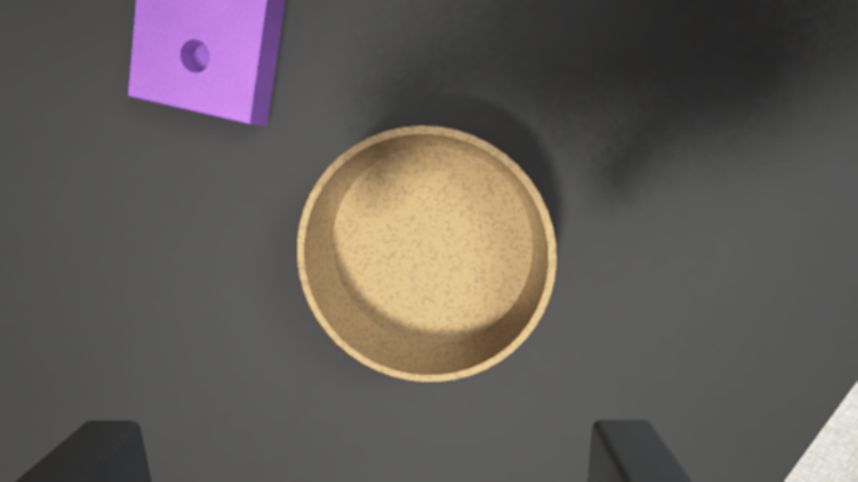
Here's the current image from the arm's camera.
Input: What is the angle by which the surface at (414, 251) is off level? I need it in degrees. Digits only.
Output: 0
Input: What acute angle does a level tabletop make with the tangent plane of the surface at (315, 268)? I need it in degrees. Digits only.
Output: 85
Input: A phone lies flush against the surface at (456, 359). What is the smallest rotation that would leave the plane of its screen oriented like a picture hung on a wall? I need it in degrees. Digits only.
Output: 6
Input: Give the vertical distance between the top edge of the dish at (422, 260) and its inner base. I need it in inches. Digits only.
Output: 0.8
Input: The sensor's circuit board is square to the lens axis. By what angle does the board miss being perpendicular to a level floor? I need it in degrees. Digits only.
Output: 78
